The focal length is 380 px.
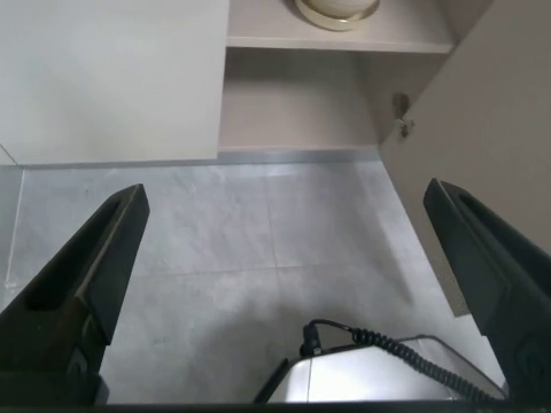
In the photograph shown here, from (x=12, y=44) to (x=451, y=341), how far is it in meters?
0.949

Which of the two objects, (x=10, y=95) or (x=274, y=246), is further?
(x=274, y=246)

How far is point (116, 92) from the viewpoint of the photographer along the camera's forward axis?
54.9 centimetres

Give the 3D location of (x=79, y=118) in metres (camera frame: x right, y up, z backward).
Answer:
(-0.311, 0.140, -0.584)

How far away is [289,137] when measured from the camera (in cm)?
79.8

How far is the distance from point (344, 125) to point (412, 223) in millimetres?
261

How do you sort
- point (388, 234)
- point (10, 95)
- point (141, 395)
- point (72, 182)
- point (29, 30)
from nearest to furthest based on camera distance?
point (29, 30)
point (10, 95)
point (141, 395)
point (72, 182)
point (388, 234)

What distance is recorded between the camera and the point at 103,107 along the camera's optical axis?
1.873ft

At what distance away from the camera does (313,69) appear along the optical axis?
89.8 centimetres

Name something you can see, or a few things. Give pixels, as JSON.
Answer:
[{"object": "plate", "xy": [336, 12]}]

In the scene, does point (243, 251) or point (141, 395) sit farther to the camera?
point (243, 251)

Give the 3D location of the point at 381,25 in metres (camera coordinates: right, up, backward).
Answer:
(0.166, 0.284, -0.596)

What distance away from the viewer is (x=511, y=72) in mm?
540

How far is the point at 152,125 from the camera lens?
2.077 ft

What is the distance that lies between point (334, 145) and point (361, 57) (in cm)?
25.9

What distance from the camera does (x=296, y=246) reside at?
33.62 inches

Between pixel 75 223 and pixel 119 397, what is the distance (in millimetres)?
354

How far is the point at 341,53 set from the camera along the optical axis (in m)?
0.938
